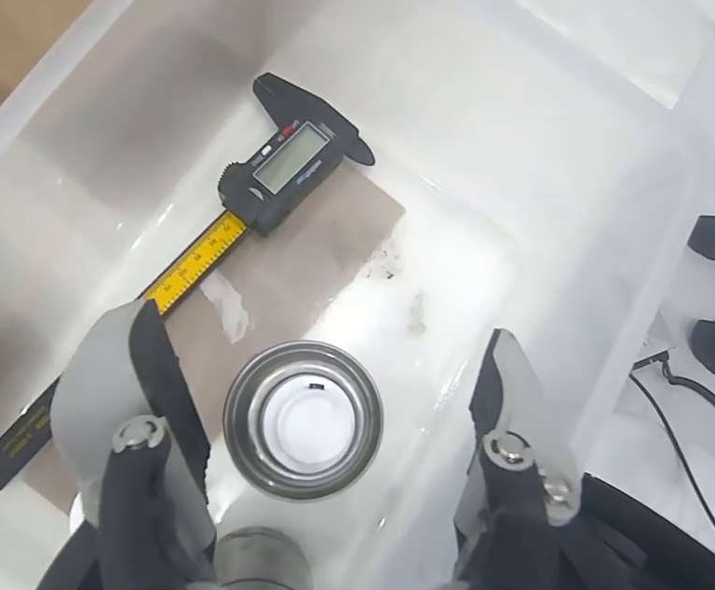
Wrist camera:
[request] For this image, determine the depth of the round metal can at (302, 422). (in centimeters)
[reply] 20.9
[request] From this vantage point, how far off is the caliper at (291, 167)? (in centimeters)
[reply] 21.8
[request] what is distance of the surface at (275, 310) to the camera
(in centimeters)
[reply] 21.7
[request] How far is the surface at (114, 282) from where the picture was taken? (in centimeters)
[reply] 20.7
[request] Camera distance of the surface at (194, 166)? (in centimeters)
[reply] 22.5
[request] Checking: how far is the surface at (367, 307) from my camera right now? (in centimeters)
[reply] 22.7
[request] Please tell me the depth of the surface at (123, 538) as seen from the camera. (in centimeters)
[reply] 6.9
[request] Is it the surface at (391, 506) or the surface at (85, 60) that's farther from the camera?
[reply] surface at (391, 506)
